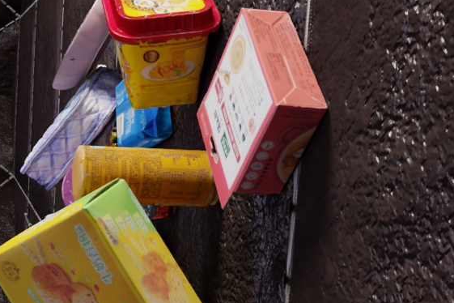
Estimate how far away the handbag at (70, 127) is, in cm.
115.1
